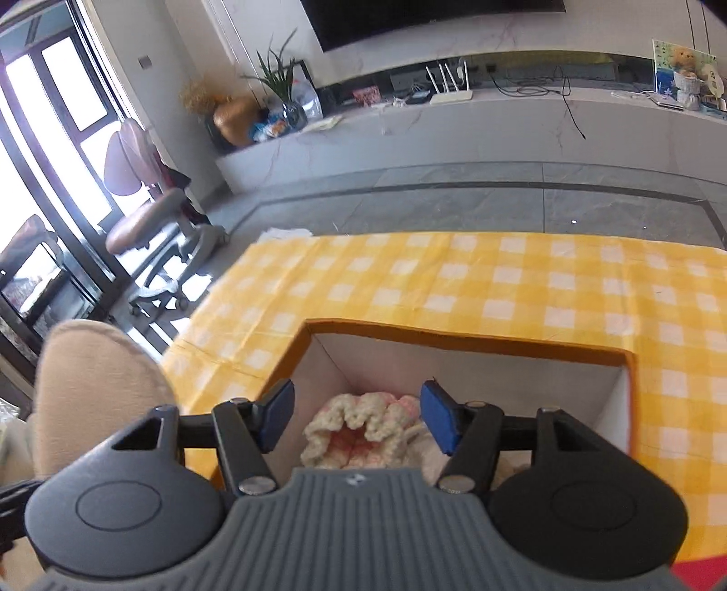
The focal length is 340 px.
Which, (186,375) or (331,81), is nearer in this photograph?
(186,375)

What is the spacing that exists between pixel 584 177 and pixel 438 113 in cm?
66.7

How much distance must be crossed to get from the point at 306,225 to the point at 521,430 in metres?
1.47

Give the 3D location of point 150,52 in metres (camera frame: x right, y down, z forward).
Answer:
(-1.423, -1.739, 1.490)

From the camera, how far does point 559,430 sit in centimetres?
6.0

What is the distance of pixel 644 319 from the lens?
9.30 inches

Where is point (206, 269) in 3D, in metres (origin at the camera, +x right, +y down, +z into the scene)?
(-0.742, -0.184, 1.537)

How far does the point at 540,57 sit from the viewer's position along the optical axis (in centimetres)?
103.1

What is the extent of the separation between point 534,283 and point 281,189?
1.86m

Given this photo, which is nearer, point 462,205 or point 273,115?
point 462,205

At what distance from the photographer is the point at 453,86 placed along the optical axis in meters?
1.28

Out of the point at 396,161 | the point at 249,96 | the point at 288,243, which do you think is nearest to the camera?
the point at 288,243

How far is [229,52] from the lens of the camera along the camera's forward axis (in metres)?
1.55

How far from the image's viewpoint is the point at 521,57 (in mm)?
1075

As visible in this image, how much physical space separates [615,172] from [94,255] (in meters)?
2.87

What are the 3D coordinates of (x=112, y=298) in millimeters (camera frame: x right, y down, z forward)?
(-1620, -57, 1821)

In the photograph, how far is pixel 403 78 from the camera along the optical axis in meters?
1.40

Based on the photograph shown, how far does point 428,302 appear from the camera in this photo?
348 mm

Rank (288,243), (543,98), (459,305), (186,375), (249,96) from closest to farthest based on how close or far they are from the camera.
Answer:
1. (459,305)
2. (186,375)
3. (288,243)
4. (543,98)
5. (249,96)

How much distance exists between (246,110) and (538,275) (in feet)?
6.74

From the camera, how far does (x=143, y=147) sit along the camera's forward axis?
3.812ft

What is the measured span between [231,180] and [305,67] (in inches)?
38.05

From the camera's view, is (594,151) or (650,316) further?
(594,151)
